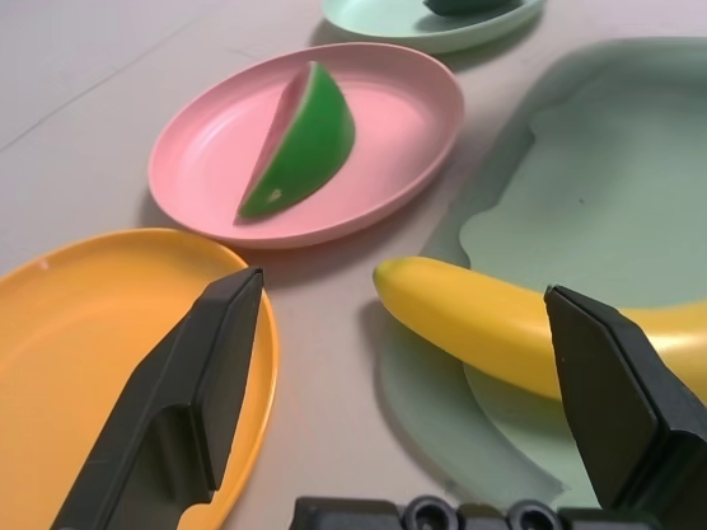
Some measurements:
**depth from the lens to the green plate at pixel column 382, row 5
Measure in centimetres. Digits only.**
44

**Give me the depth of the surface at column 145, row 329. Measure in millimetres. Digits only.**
265

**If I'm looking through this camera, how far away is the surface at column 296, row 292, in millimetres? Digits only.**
263

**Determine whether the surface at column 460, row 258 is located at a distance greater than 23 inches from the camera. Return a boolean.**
False

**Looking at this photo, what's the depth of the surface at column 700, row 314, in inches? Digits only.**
7

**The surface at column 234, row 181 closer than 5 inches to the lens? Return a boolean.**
False

